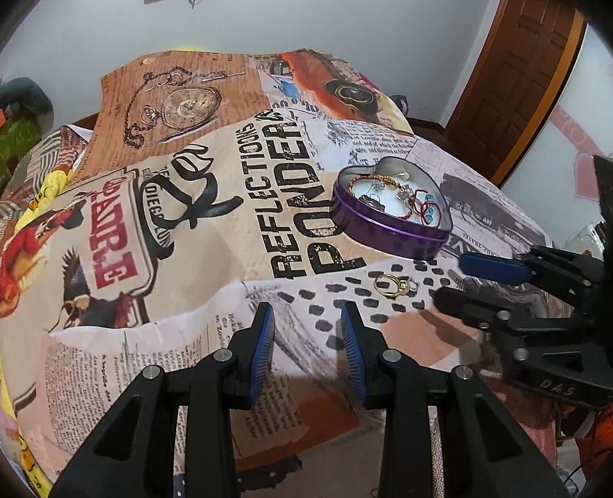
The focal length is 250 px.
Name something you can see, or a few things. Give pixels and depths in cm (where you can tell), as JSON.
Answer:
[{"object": "gold ring", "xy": [390, 285]}, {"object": "printed bedcover", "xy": [213, 246], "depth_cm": 15.5}, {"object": "wooden door", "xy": [519, 83]}, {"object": "small silver ring", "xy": [413, 285]}, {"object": "purple heart-shaped tin", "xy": [388, 224], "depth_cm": 16.6}]

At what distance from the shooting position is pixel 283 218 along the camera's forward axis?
18.3cm

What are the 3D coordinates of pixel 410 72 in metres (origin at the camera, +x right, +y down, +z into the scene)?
(0.758, -1.284, 1.322)

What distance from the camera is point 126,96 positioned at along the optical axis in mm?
340

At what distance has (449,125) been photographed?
5.568ft

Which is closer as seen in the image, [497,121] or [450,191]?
[450,191]

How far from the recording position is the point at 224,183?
0.196 meters

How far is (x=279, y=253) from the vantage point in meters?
0.159

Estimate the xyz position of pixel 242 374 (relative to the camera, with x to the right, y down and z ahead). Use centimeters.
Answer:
(-2.1, 4.2, 7.2)

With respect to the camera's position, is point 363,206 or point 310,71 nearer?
point 363,206

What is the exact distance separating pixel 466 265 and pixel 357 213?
0.302 ft

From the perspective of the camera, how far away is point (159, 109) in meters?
0.365

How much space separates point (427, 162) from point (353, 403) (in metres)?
0.295

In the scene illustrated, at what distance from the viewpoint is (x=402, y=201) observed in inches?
7.54

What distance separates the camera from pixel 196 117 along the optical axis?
387 millimetres

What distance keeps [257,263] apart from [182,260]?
0.058m

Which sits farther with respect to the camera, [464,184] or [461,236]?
[464,184]

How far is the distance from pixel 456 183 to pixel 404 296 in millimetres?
190
